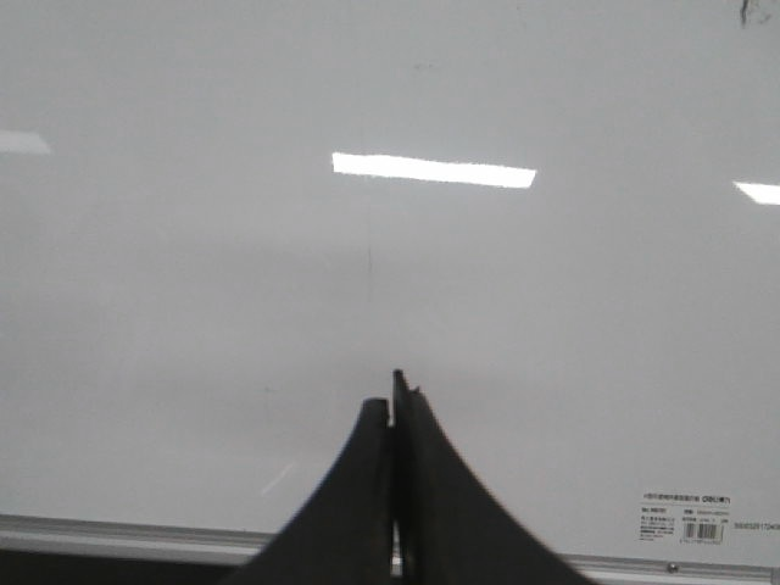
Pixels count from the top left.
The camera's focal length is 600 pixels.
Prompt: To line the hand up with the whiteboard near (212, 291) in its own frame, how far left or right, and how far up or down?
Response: You'd move 9.3 centimetres left and 4.3 centimetres down.

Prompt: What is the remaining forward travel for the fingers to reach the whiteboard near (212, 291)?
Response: 18.5 centimetres.

